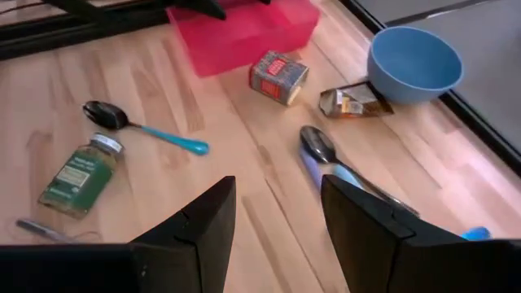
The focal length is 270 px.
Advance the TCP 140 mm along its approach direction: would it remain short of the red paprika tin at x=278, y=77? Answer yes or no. Yes
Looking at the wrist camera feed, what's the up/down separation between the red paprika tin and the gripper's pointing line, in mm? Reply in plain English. Target offset 7 mm up.
